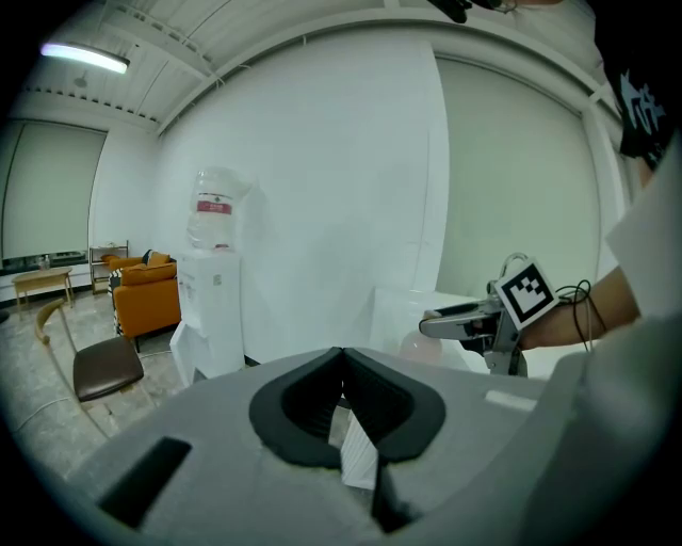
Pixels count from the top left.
How far is the surface at (268, 323) located from the surface at (353, 212)?
Options: 38cm | 54cm | 77cm | 111cm
Answer: 77cm
What distance separates the surface at (353, 212) from the camera?
Options: 109cm | 68cm
Answer: 68cm
depth from camera for the surface at (386, 159)
Options: 62cm | 44cm | 31cm | 88cm
Answer: 62cm
Estimate how far from the lens the surface at (268, 323) is.
Options: 43cm | 88cm | 356cm | 177cm
Answer: 88cm
